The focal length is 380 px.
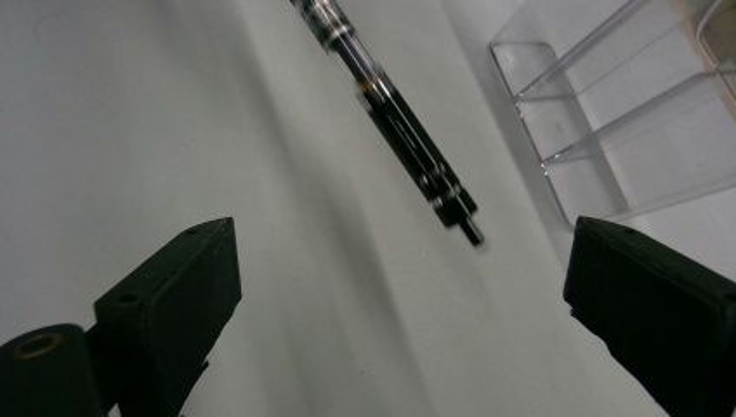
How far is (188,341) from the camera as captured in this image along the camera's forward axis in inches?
2.69

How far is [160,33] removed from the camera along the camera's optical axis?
15.8cm

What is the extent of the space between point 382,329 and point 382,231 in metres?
0.04

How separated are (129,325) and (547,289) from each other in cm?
18.2

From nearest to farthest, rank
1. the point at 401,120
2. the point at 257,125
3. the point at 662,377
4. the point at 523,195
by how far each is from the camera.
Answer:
1. the point at 662,377
2. the point at 401,120
3. the point at 257,125
4. the point at 523,195

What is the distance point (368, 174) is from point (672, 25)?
0.434ft

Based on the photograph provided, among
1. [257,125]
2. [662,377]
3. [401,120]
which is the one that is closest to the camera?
[662,377]

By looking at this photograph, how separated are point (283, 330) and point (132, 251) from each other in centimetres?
5.9

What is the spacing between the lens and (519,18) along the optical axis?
254 millimetres

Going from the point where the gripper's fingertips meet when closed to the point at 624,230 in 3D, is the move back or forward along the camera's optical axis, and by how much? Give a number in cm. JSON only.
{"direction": "back", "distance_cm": 3.3}

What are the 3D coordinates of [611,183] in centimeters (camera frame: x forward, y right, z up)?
(22.9, 15.0, 1.5)

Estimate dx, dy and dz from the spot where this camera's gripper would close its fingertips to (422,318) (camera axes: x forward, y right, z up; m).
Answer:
(0.045, 0.014, -0.040)

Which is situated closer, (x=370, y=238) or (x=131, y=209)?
(x=131, y=209)

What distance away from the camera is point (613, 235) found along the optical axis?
0.249 ft

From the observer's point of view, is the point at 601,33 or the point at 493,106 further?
the point at 493,106

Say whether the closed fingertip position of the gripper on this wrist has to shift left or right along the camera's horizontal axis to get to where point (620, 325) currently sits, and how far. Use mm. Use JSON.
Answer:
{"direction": "right", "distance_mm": 41}

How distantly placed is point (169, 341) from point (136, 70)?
0.13 metres

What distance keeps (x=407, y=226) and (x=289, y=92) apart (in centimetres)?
8.0

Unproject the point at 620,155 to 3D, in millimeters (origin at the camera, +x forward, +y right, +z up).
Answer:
(171, 116, 24)

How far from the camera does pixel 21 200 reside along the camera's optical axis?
4.76 inches

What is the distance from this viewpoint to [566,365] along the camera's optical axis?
17.6 cm

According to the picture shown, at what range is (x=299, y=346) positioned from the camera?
0.14m

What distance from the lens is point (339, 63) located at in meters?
0.11

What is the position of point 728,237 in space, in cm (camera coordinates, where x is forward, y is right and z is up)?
(25.7, 24.7, -2.0)

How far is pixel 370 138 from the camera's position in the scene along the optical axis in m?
0.18

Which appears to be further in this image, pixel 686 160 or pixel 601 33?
pixel 601 33

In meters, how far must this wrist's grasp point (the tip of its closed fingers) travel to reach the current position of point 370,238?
0.05
